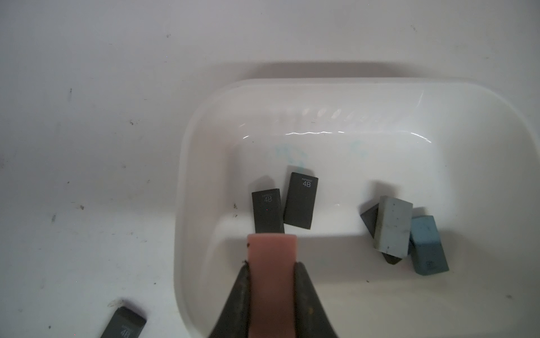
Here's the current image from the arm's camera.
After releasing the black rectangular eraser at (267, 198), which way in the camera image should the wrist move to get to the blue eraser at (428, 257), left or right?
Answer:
right
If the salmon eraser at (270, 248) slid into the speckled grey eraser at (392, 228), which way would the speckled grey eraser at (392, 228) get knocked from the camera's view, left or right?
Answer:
right
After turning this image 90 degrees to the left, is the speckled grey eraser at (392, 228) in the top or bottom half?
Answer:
top
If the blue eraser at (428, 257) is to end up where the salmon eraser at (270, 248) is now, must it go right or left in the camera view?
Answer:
left
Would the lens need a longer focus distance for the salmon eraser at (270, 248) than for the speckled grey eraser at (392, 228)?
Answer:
no
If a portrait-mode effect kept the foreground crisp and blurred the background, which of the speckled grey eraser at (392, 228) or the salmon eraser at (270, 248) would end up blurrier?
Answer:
the speckled grey eraser
